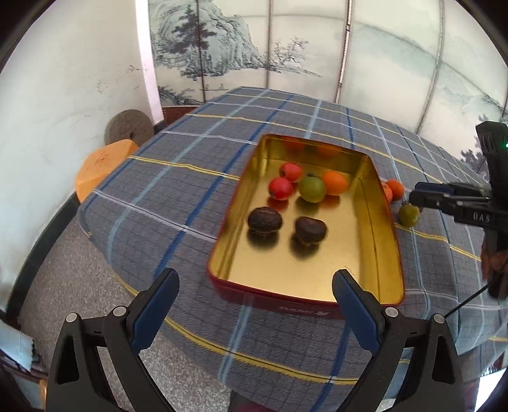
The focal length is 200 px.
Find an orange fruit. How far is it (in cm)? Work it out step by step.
Position in the image: (335, 182)
Edges: (331, 170), (339, 195)
Size in the image = sqrt((339 - 331)^2 + (195 - 170)^2) = 26 px
Physical size: about 3.5 cm
Distance = focal length * physical size / size in the image = 200 * 3.5 / 26 = 26.9 cm
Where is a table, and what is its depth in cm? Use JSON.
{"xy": [178, 190], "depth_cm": 27.2}
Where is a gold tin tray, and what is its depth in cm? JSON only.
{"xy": [378, 241], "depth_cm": 20.1}
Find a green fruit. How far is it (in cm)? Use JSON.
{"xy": [409, 215], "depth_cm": 21.8}
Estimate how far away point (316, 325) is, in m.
0.159
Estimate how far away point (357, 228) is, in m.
0.231
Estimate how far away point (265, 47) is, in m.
0.868
